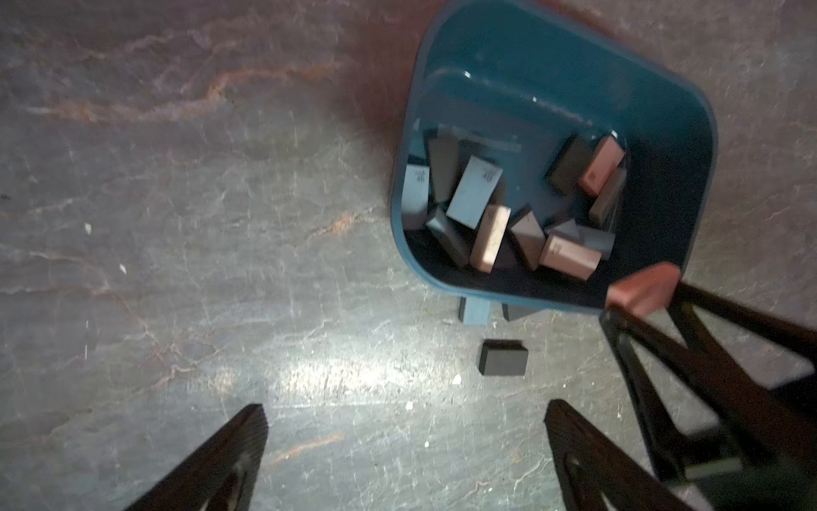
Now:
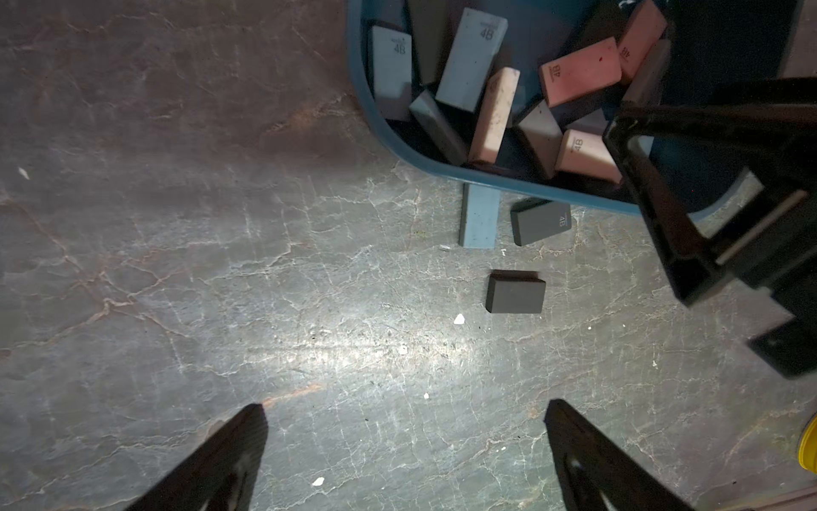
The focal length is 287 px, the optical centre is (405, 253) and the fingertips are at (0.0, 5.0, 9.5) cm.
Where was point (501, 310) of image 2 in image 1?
[492, 373]
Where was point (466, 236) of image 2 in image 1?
[465, 314]
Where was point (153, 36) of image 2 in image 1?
[233, 167]
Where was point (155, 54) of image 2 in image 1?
[233, 179]
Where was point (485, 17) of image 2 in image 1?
[487, 166]
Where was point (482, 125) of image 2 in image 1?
[481, 242]
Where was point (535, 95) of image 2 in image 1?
[524, 205]
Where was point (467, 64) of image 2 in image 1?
[471, 196]
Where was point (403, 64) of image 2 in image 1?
[422, 189]
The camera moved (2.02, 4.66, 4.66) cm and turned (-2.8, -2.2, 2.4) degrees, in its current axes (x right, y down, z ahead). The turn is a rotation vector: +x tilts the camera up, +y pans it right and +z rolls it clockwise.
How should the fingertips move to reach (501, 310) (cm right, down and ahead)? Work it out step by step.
Match in image 1: (492, 373)
Lens distortion: small, but non-square pixels can throw off triangulation
Depth ≈ 21.9 cm
Right of the camera ≈ 7.4 cm
Down from the camera ≈ 4.1 cm
Offset = (right, down, depth) - fingertips = (7.4, 4.1, 21.9) - (0.0, 5.0, 9.5) = (7.4, -0.9, 12.4) cm
Between the fingers? no
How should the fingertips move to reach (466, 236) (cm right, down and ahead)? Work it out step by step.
Match in image 1: (465, 314)
Lens distortion: small, but non-square pixels can throw off triangulation
Depth ≈ 20.1 cm
Right of the camera = (x - centre x) · depth / focal length = (466 - 405) · 20.1 / 287 = 4.3 cm
Down from the camera = (y - centre y) · depth / focal length = (236 - 253) · 20.1 / 287 = -1.2 cm
Offset = (right, down, depth) - fingertips = (4.3, -1.2, 20.1) - (0.0, 5.0, 9.5) = (4.3, -6.2, 10.6) cm
Between the fingers? no
